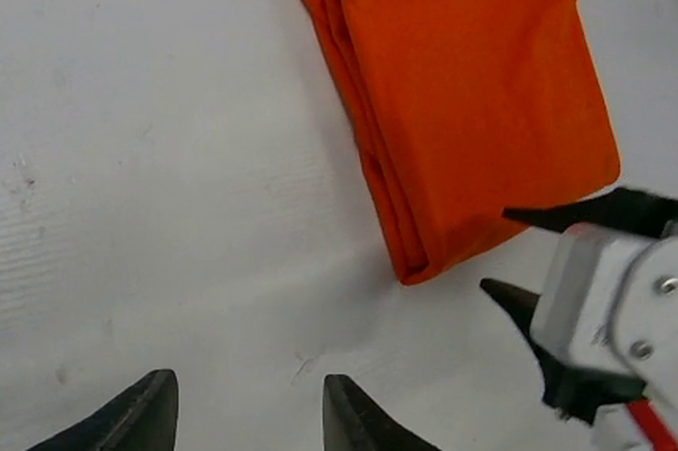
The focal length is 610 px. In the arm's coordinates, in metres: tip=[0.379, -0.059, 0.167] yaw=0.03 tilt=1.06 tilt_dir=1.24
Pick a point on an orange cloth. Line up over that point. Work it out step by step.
Orange cloth: at (451, 35)
Going straight down, the gripper lands at: (84, 372)
Offset right in the image ≈ 0.197 m
Offset up in the image ≈ 0.197 m
Image right, in the arm's axes = (cos(yaw), sin(yaw)) = (cos(0.03), sin(0.03)) = (1.000, 0.030)
Image up, in the arm's axes = (-sin(yaw), cos(yaw)) = (-0.030, 1.000)
Move = offset right × image right + offset up × image up = 0.197 × (1.000, 0.030) + 0.197 × (-0.030, 1.000) = (0.191, 0.203) m
Target = tip + move = (0.379, -0.059) + (0.191, 0.203) = (0.570, 0.144) m
Distance to move = √(0.191² + 0.203²) = 0.279 m
Lined up already (within 0.02 m)? 0.279 ≥ 0.02, so no
